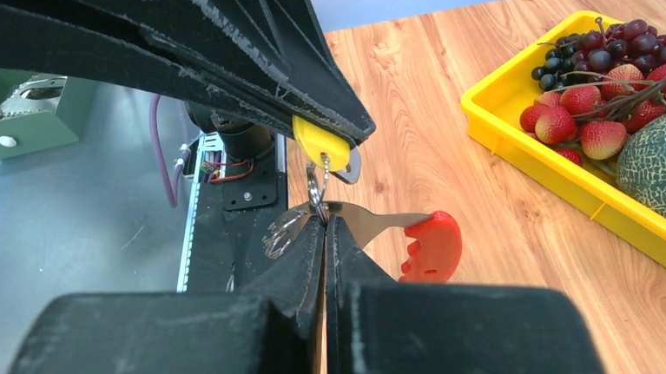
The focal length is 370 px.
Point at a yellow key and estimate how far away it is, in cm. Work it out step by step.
Pixel: (317, 140)
Endpoints: (293, 133), (348, 160)
Size in the image = √((348 - 293)² + (160 - 133)²) = 61 px
Real size ≈ 2.0 cm
Distance from the camera = focal length × real size / size in the image = 370 × 2.0 / 61 = 12.1 cm
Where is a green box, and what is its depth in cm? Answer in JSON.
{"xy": [43, 130], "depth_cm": 56.4}
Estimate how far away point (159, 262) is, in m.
0.446
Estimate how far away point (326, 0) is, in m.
0.661
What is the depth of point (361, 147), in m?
0.502
